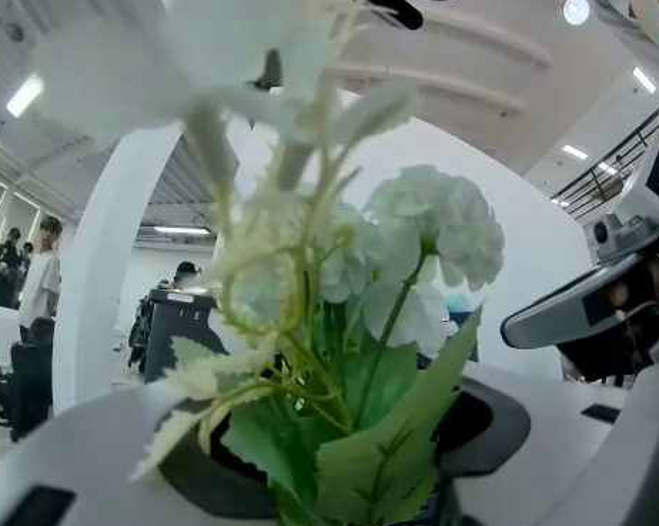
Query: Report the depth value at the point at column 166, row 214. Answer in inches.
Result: Maybe 134.4 inches.
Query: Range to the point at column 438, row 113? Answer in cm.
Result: Maybe 474.3 centimeters.
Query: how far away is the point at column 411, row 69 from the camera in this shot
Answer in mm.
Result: It's 3706 millimeters away.
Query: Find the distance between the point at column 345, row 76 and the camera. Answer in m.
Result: Depth: 4.117 meters.
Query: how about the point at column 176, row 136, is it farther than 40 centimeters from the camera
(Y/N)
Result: Y
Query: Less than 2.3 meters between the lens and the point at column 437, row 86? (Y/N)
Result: N
